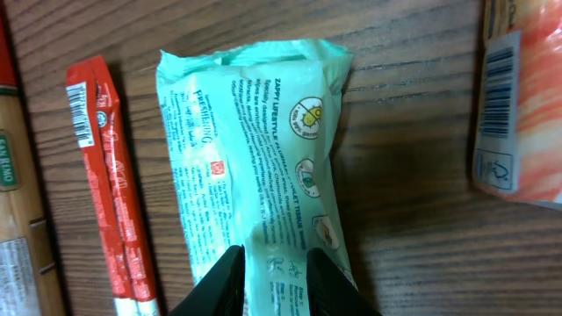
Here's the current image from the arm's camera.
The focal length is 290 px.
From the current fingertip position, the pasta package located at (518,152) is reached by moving 6.7 centimeters right, 4.0 centimeters up and 0.1 centimeters forward.
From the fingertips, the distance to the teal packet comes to 5.6 centimeters.
